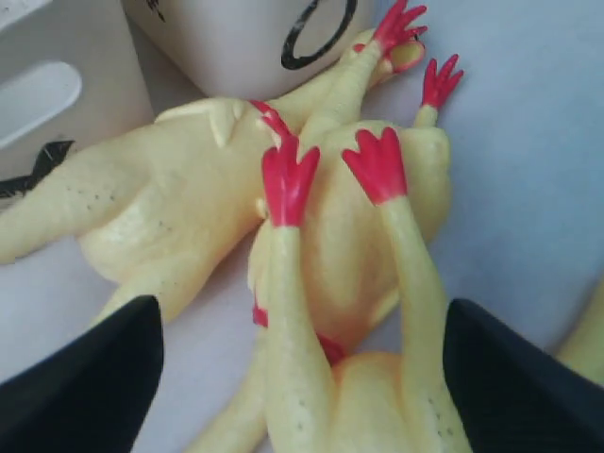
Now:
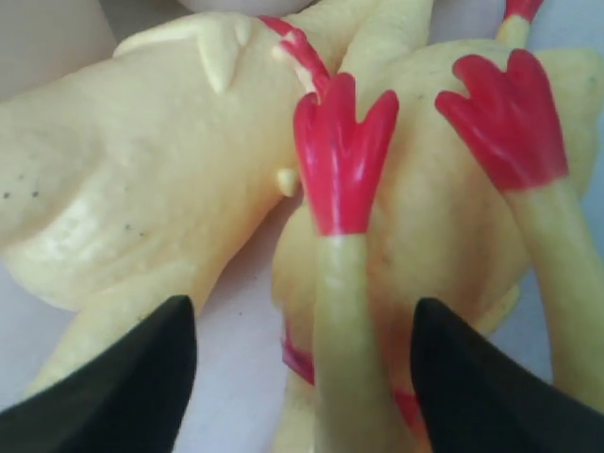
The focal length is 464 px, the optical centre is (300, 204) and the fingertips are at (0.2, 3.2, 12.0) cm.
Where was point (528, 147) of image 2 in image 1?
[385, 178]
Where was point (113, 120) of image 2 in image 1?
[157, 159]
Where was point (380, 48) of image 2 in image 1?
[322, 123]
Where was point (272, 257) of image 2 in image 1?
[249, 252]
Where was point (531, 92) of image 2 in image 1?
[390, 150]
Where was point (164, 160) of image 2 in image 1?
[185, 185]
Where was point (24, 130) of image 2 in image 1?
[108, 161]
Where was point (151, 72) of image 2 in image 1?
[180, 132]
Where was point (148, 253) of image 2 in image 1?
[171, 242]
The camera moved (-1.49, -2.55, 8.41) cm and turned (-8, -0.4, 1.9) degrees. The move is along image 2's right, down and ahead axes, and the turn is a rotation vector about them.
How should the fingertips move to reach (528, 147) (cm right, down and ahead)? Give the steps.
Match in image 1: (385, 178)
Lens distortion: small
Corrected for the turn = (385, 178) rotated by (8, 0.4, -1.9) degrees = (388, 109)
Parallax in x = 388 − 528 = -140 px
Pixels from centre = 388 − 300 = 88 px
Depth = (focal length × move right − pixels from centre × move ahead) / parallax = (464 × (-1.49) − 88 × 8.41) / (-140) = (-691.36 − 740.08) / (-140) = -1431.44 / (-140) = 10.2 cm
Right of the camera = (x − centre x) × depth / focal length = (528 − 300) × 10.2 / 464 = 5.0 cm
Down from the camera = (y − centre y) × depth / focal length = (147 − 204) × 10.2 / 464 = -1.3 cm
From the fingertips = (right, down, depth) − fingertips = (5.0, -1.3, 10.2) − (0.2, 3.2, 12.0) = (4.8, -4.5, -1.8) cm
Between the fingers? no
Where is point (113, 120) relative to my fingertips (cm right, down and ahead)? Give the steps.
Match in image 1: (157, 159)
Lens distortion: small
Corrected for the turn = (157, 159) rotated by (8, 0.4, -1.9) degrees = (155, 97)
Parallax in x = 155 − 113 = 42 px
Pixels from centre = 155 − 300 = -145 px
Depth = (focal length × move right − pixels from centre × move ahead) / parallax = (464 × (-1.49) − (-145) × 8.41) / 42 = (-691.36 − (-1219.45)) / 42 = 528.09 / 42 = 12.6 cm
Right of the camera = (x − centre x) × depth / focal length = (113 − 300) × 12.6 / 464 = -5.1 cm
Down from the camera = (y − centre y) × depth / focal length = (120 − 204) × 12.6 / 464 = -2.3 cm
From the fingertips = (right, down, depth) − fingertips = (-5.1, -2.3, 12.6) − (0.2, 3.2, 12.0) = (-5.3, -5.5, 0.6) cm
Between the fingers? no
